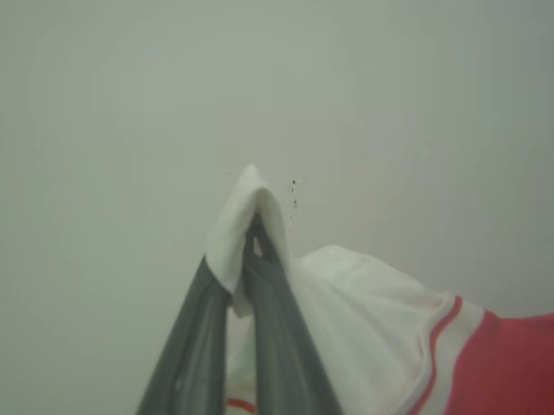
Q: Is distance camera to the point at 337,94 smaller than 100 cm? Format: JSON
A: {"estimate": true}
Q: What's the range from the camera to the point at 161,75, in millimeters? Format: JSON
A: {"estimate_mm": 423}
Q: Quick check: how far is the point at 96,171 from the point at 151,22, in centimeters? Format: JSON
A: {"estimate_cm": 25.8}
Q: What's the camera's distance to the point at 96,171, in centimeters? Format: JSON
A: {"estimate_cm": 39.7}
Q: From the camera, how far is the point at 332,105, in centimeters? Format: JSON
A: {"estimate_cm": 49.8}
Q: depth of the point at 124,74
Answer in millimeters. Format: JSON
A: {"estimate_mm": 404}
